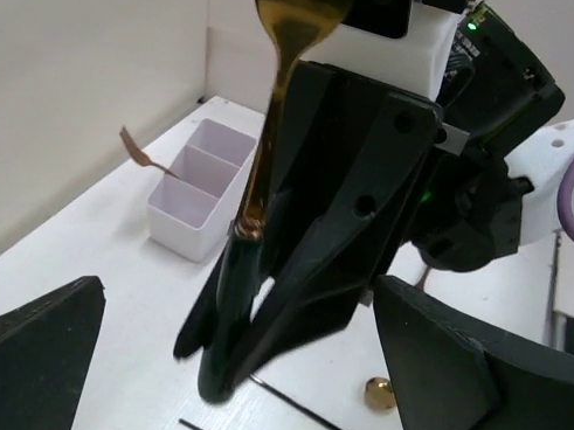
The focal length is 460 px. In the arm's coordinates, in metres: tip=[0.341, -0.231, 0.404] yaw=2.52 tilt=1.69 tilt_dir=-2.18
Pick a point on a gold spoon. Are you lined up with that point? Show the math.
Gold spoon: at (315, 6)
Going straight down, the gripper lands at: (233, 299)
Offset right in the image ≈ 0.014 m
Offset up in the image ≈ 0.022 m
Image right, in the arm's axes = (cos(yaw), sin(yaw)) = (cos(2.52), sin(2.52)) = (-0.813, 0.582)
Image up, in the arm's axes = (-sin(yaw), cos(yaw)) = (-0.582, -0.813)
Move = offset right · image right + offset up · image up = 0.014 · (-0.813, 0.582) + 0.022 · (-0.582, -0.813) = (-0.024, -0.010) m
Target = tip + move = (0.341, -0.231) + (-0.024, -0.010) = (0.317, -0.241) m
Length of the move = √((-0.024)² + (-0.010)²) = 0.026 m
Lined up (within 0.02 m)? 0.026 ≥ 0.02, so no
